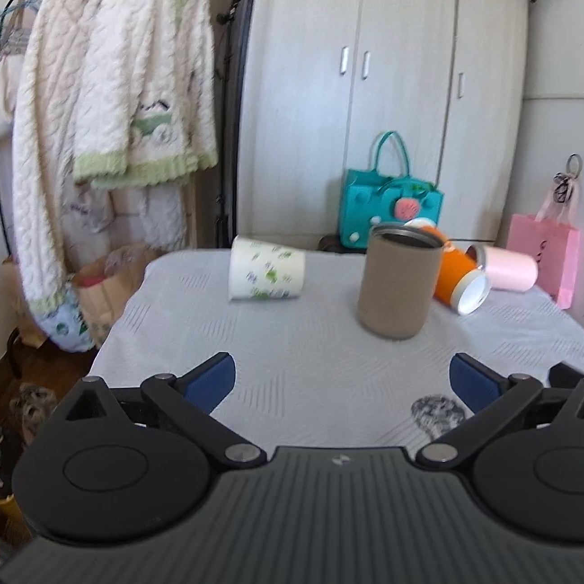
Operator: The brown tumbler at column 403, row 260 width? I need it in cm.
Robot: 7.0 centimeters
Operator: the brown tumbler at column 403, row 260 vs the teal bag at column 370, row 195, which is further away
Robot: the teal bag
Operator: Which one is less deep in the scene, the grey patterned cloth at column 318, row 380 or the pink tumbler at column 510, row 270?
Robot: the grey patterned cloth
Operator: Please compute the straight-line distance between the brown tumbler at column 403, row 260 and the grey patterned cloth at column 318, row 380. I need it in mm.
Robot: 127 millimeters
